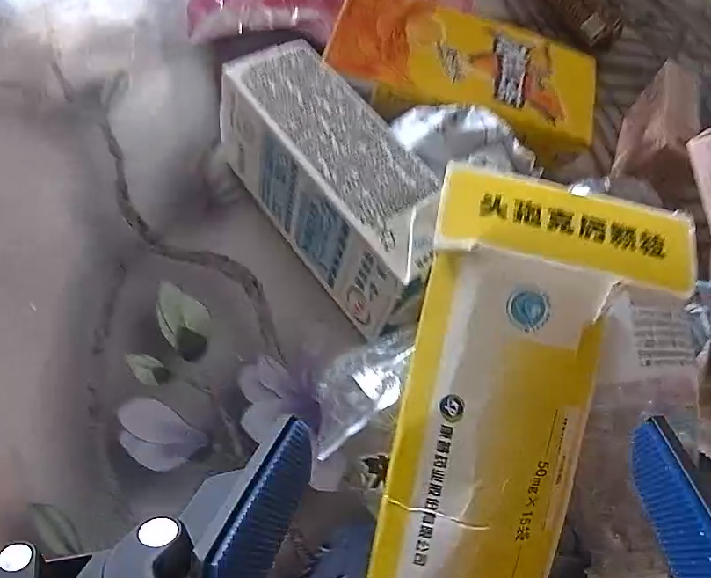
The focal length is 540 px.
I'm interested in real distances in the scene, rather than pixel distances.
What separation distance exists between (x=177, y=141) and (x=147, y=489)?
0.151 metres

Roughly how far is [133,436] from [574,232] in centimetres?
16.1

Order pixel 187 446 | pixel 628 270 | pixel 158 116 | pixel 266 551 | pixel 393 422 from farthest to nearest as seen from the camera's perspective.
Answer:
pixel 158 116
pixel 187 446
pixel 393 422
pixel 628 270
pixel 266 551

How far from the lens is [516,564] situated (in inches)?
4.97

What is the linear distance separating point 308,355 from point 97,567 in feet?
0.435

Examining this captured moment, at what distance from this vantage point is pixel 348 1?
232mm

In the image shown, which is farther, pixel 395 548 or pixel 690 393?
pixel 690 393

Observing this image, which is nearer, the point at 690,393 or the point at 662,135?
the point at 690,393

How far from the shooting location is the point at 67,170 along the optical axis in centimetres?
22.2

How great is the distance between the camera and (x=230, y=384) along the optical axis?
7.64 inches

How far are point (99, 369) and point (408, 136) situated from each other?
148 millimetres

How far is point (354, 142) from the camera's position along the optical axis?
7.19 inches

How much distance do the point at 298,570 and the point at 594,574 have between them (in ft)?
0.340

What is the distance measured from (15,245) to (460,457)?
20.0 centimetres

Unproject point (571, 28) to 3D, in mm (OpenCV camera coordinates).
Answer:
(149, -192, 338)

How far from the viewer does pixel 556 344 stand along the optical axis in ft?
0.416

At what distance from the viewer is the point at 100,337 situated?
0.193 m

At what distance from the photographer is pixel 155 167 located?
9.05 inches

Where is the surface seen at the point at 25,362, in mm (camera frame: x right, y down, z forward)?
(-132, 28, 183)

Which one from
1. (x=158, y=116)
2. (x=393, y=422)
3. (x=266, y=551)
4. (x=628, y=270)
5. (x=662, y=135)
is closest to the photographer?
(x=266, y=551)

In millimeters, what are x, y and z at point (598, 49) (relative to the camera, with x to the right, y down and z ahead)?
(168, -176, 335)

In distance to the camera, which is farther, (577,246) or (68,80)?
(68,80)

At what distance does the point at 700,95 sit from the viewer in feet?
1.124
